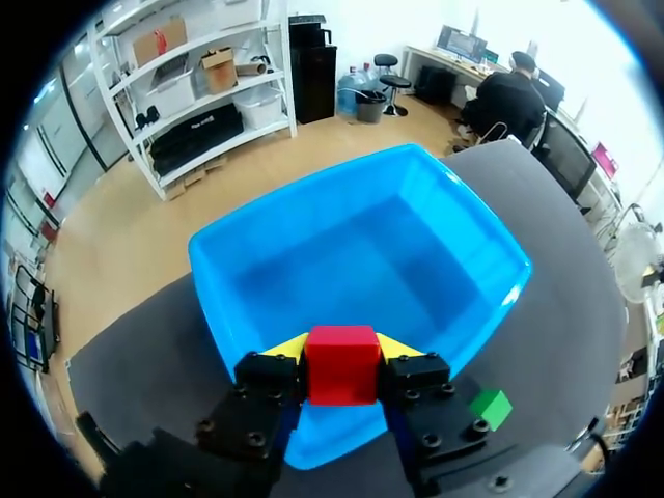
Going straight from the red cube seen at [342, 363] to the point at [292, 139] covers 1675 mm.
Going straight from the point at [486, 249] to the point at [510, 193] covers 218 mm.
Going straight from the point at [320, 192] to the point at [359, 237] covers 67 mm.
